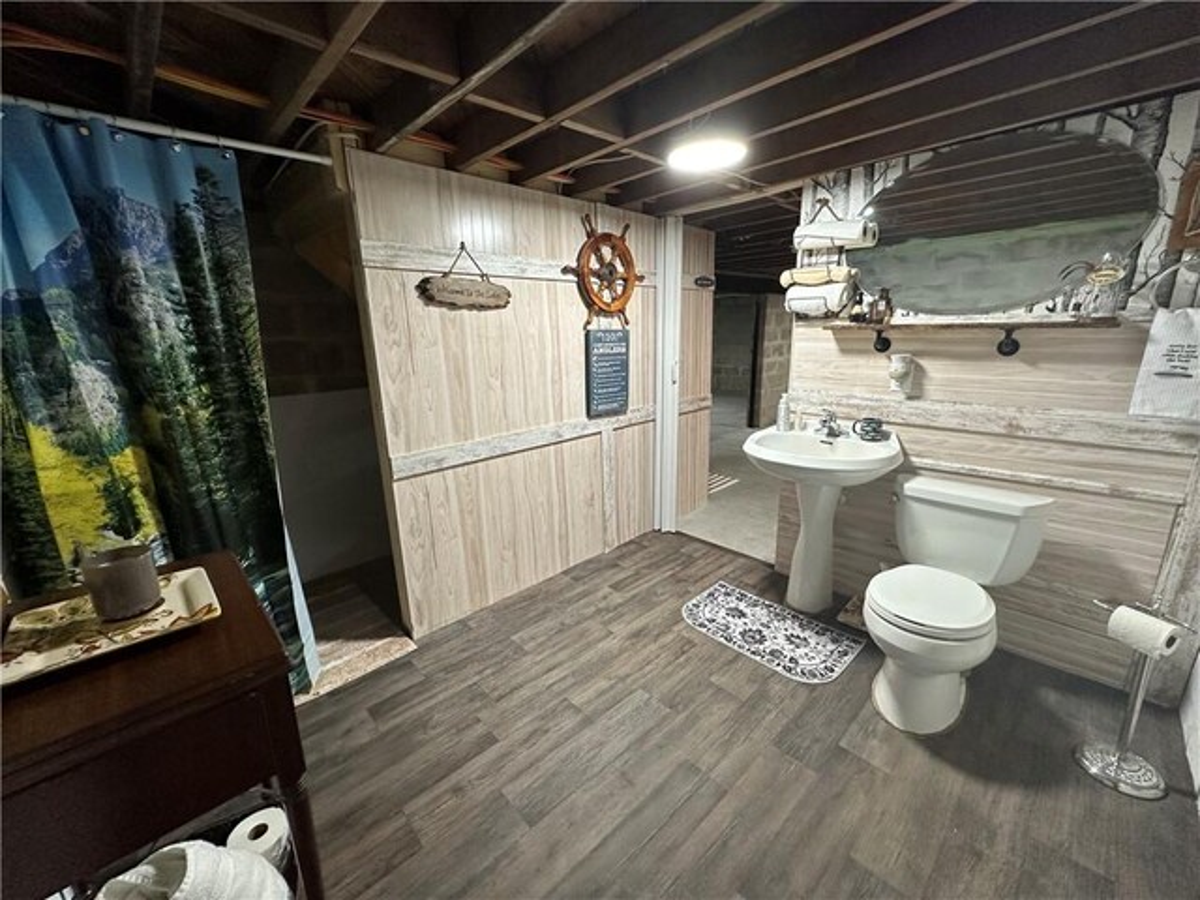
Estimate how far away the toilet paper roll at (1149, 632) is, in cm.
141.2
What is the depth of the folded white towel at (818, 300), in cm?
222.2
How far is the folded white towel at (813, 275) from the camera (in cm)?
221.7
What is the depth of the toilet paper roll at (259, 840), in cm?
109.9
